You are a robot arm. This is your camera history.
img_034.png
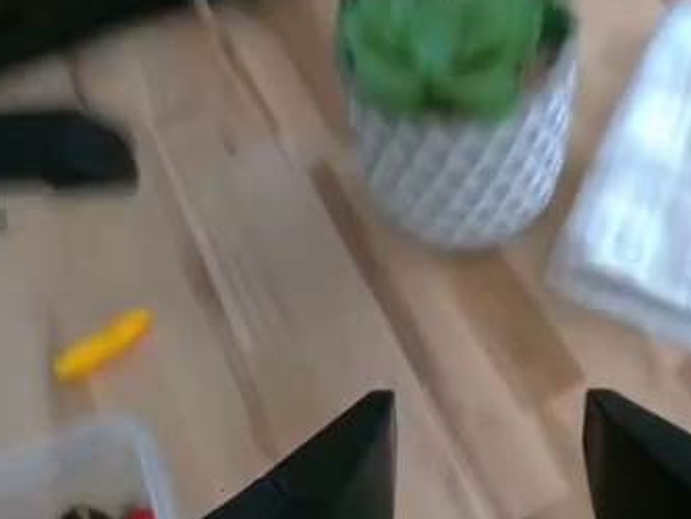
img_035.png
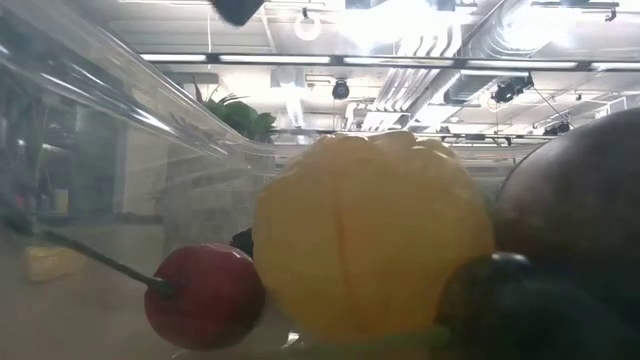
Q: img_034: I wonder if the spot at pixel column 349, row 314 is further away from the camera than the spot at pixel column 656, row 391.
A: yes
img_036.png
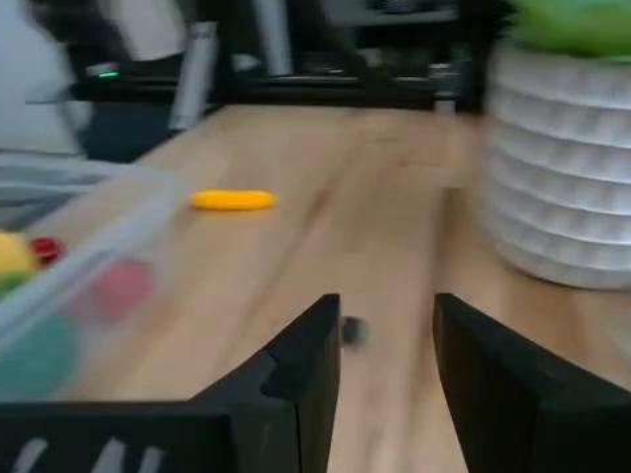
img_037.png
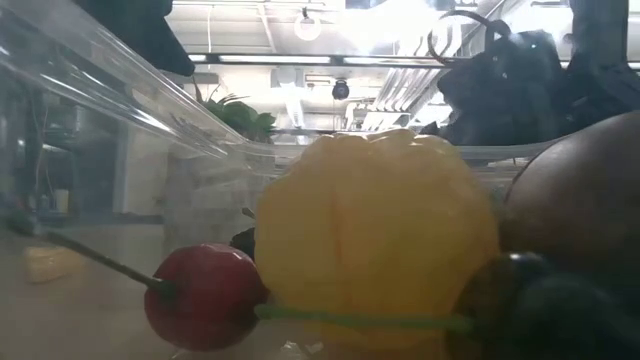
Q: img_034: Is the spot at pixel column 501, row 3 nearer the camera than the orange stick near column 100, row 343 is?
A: yes
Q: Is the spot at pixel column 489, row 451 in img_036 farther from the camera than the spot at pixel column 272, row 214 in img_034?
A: no
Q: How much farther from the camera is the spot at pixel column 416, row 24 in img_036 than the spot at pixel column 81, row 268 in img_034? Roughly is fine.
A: 0.39 meters
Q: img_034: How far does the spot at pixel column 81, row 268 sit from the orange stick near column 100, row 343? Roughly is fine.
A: 0.07 meters
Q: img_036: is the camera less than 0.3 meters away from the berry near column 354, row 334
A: yes
